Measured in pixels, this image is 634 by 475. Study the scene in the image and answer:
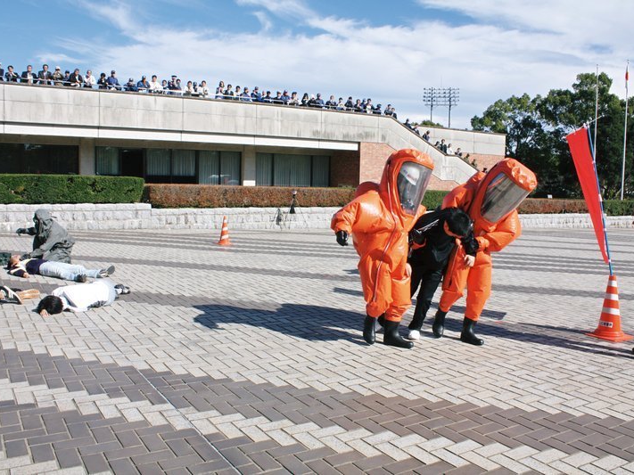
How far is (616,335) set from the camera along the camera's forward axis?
746cm

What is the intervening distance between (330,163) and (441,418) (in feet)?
88.1

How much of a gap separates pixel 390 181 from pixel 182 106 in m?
19.5

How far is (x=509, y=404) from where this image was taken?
198 inches

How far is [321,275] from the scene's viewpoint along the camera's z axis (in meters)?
11.6

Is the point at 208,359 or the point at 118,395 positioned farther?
the point at 208,359

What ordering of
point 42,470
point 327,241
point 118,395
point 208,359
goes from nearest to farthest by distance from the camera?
point 42,470
point 118,395
point 208,359
point 327,241

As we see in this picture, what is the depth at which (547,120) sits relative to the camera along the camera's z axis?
2013 inches

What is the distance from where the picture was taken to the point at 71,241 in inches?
432

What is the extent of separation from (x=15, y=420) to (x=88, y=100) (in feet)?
66.2

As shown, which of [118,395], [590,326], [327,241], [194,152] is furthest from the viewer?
[194,152]

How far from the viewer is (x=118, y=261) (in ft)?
40.6

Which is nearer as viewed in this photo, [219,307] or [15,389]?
[15,389]

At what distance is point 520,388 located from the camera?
5453 millimetres

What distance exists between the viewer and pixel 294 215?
23491 mm

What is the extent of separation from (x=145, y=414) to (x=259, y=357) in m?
1.72

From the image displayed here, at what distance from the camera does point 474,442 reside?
426cm

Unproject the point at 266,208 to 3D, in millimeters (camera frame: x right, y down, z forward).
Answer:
(-1935, -1085, 22899)

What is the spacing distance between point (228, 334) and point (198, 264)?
5675mm

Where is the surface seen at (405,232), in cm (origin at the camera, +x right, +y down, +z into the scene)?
(94, -6, 643)

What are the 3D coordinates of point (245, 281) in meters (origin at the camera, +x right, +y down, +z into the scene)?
(-1.25, 0.77, 10.54)

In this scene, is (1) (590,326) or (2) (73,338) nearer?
(2) (73,338)

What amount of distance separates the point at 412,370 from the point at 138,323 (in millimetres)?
3401
